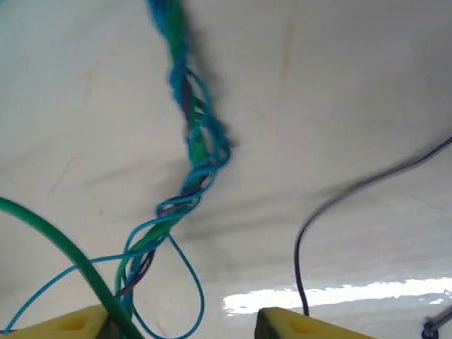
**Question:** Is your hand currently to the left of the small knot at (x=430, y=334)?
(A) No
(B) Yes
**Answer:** B

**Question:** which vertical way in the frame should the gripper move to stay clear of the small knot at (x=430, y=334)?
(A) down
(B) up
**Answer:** B

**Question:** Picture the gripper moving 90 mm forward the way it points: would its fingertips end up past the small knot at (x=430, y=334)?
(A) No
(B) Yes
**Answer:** B

